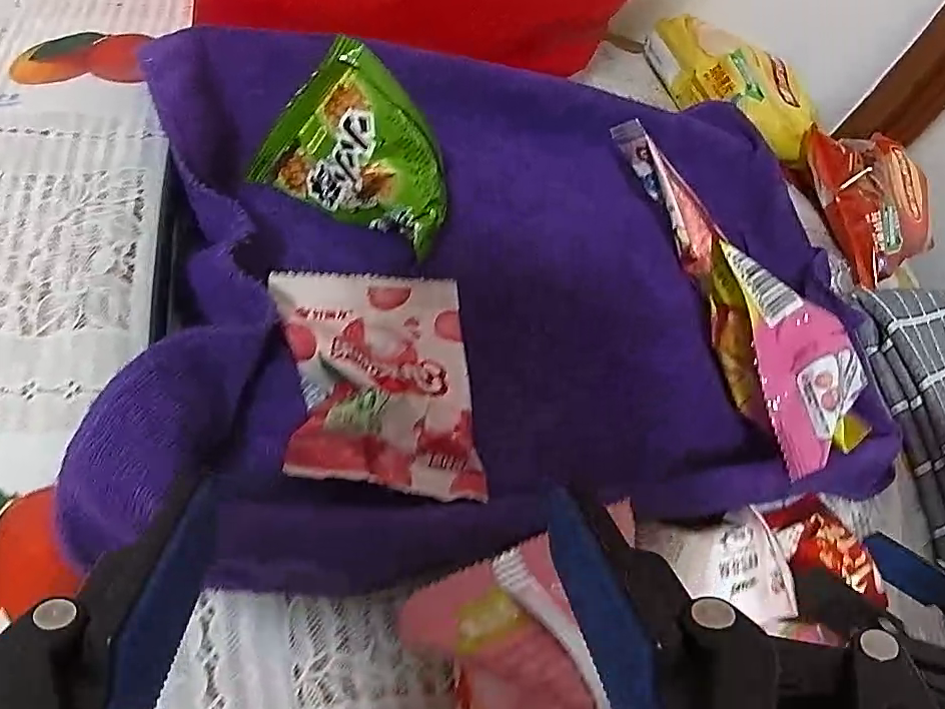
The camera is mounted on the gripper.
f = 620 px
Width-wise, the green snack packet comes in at 6.0 centimetres.
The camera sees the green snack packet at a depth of 20.6 centimetres.
